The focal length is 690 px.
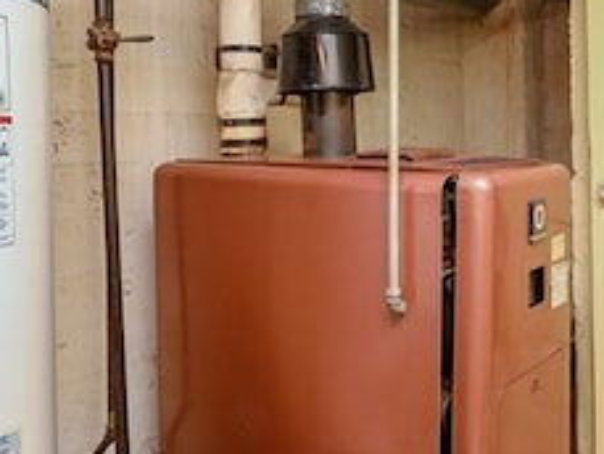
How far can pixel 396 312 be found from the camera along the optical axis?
4.48 feet

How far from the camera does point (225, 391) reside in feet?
5.85

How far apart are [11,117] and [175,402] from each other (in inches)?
36.6

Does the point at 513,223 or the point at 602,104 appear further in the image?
the point at 602,104

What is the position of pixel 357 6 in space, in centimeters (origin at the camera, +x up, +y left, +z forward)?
(89, -24, 272)

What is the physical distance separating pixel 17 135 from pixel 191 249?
59 cm

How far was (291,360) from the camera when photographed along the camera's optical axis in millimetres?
1590

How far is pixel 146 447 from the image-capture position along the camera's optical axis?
2224 millimetres

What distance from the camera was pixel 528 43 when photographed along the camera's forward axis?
3.21 meters

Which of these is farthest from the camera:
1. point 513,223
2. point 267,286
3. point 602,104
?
point 602,104

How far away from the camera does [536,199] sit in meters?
1.36

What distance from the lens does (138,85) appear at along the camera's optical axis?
6.98 feet

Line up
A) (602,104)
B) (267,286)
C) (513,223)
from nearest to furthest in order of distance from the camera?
(513,223) < (267,286) < (602,104)

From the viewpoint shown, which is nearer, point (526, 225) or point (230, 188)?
point (526, 225)

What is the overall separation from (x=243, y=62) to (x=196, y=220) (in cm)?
44

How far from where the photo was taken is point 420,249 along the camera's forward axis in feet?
4.34

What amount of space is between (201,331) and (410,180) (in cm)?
74

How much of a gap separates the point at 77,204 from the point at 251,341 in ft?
2.21

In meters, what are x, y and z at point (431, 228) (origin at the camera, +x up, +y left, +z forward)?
(0.00, -0.25, 1.30)

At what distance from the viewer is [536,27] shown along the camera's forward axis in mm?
3214

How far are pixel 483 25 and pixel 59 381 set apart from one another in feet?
7.95

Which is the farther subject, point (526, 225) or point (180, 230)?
point (180, 230)

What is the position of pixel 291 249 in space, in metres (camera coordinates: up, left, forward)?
(-0.04, 0.01, 1.55)
